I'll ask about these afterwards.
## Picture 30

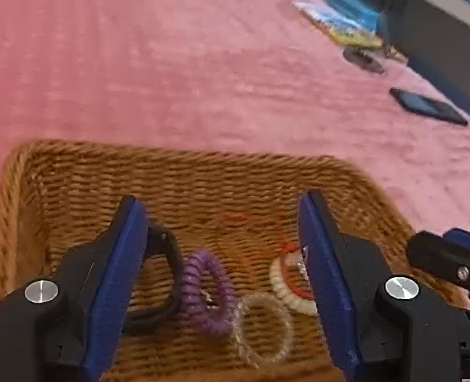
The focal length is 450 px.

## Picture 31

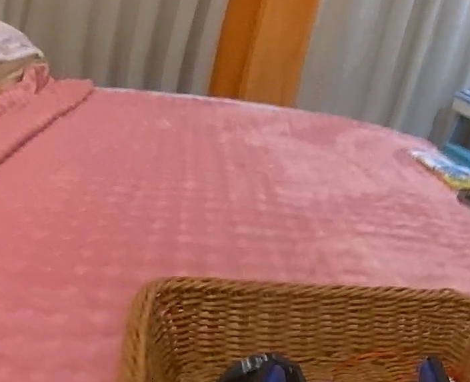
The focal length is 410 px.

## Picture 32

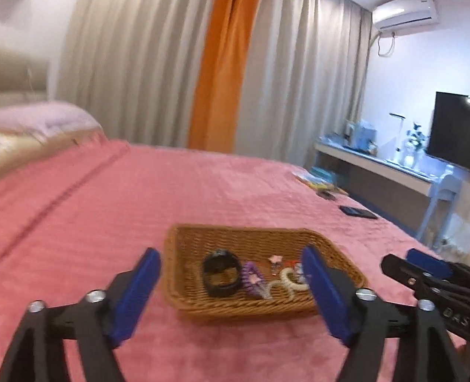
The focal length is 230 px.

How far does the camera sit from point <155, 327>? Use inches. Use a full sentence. Judging by eye, point <155, 327> is 9.0 in from the camera.
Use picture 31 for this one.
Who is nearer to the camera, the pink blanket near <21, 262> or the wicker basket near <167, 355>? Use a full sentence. Between the pink blanket near <21, 262> and the wicker basket near <167, 355>, the one that comes first in depth is the wicker basket.
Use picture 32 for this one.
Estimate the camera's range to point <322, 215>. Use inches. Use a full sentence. Measured from the camera, point <322, 215> is 27.1 in away.
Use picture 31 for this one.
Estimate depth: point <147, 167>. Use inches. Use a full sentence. Point <147, 167> lies at roughly 26.0 in from the camera.
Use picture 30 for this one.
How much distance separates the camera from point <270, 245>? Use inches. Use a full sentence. The z-distance from the camera to point <270, 245> is 13.9 in.
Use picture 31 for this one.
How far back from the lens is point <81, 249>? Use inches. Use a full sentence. Looking through the camera, point <81, 249> is about 16.3 in away.
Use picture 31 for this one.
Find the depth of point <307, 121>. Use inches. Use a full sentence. In camera coordinates, point <307, 121> has a depth of 47.1 in.
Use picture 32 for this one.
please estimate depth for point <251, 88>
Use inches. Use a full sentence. Seen from the camera, point <251, 88> lies at a depth of 77.3 in.
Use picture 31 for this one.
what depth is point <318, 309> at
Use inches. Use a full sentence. The z-distance from the camera to point <318, 309> is 11.5 in.
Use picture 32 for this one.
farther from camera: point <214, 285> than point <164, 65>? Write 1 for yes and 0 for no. 0
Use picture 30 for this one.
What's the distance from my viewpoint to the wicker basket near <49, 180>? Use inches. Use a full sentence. The photo places the wicker basket near <49, 180> at a depth of 11.4 in.
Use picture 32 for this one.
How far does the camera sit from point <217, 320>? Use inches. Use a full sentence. Point <217, 320> appears at a camera distance of 10.2 in.
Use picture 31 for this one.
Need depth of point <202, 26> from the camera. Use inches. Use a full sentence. In camera coordinates, point <202, 26> has a depth of 69.7 in.
